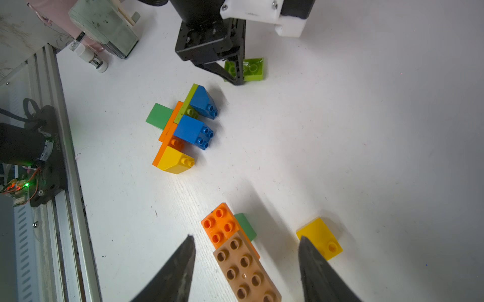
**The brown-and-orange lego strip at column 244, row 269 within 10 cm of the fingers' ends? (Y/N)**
Y.

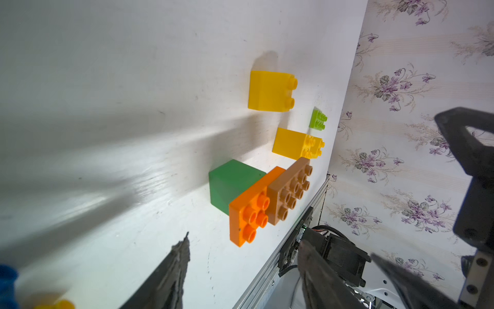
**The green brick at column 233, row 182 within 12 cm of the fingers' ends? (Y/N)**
Y.

